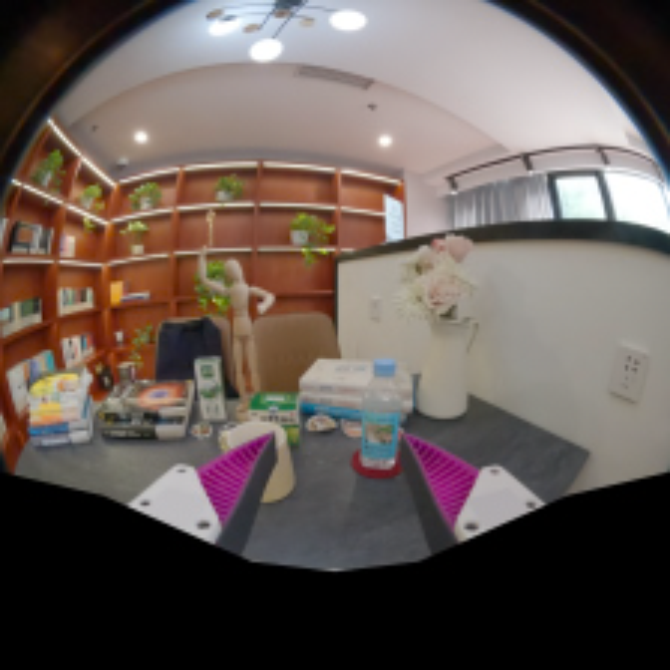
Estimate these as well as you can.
Of the surface at (198, 342) and the beige pitcher-like vessel at (279, 480), the one farther from the camera is the surface at (198, 342).
Of the surface at (288, 521) and the surface at (477, 186), the one farther from the camera is the surface at (477, 186).
Of the white books at (351, 387) and the grey counter at (336, 515), the one farther from the camera is the white books.
